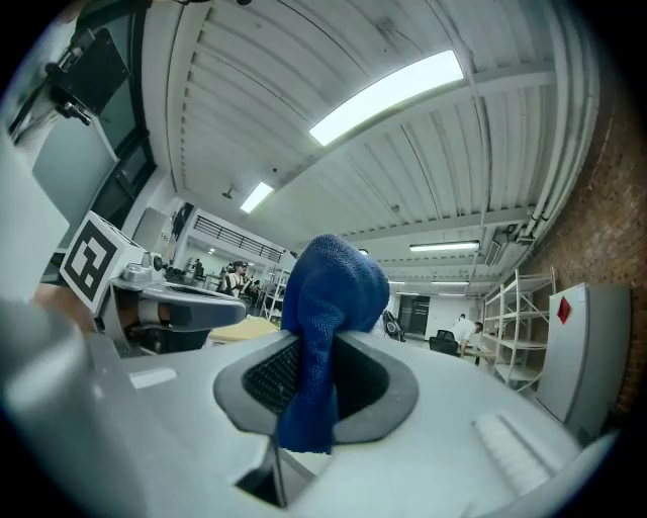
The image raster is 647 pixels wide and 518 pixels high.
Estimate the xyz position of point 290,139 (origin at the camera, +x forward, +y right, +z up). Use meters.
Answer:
(1.444, -0.346, 1.261)

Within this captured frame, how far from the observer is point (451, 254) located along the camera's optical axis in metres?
2.97

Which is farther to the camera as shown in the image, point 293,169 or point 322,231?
point 322,231

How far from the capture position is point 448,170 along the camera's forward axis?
4.151ft

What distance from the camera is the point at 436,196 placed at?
1.68 m

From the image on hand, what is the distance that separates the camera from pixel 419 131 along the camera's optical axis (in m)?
1.01

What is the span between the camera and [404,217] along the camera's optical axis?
2294 mm

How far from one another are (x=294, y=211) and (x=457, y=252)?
3.72 meters

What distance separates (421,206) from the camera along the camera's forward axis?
1.95m

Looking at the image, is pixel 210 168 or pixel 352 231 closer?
pixel 210 168

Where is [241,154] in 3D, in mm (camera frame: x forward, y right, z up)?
(1737, -1107, 1354)

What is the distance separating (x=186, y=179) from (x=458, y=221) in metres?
5.08

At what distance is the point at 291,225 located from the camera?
364.8 centimetres

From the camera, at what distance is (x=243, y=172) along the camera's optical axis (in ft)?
6.90

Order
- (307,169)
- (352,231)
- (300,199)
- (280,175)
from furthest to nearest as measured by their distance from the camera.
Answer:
(352,231) → (300,199) → (280,175) → (307,169)

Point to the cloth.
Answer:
[326, 305]

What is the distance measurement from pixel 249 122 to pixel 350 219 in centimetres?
216.6

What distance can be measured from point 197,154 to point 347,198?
2.52m
